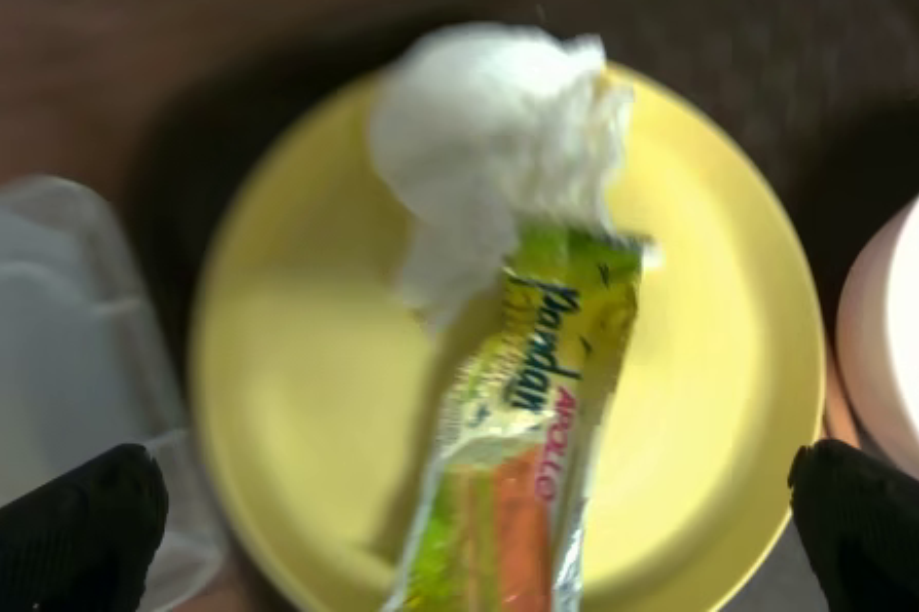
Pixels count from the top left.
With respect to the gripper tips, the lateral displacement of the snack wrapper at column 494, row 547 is 0.7 cm right.
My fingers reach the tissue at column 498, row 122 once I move 0.8 cm right, 1.7 cm up and 12.4 cm forward.
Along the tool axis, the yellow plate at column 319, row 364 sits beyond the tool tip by 10.4 cm.
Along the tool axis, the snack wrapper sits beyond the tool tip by 6.4 cm.
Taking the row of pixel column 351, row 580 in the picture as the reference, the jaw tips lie above it.
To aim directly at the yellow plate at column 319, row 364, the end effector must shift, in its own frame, down.
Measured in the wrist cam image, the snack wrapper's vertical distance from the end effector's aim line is 9.2 cm down.
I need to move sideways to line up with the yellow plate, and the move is 4.9 cm left.
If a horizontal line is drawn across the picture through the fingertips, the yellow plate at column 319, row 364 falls above it.
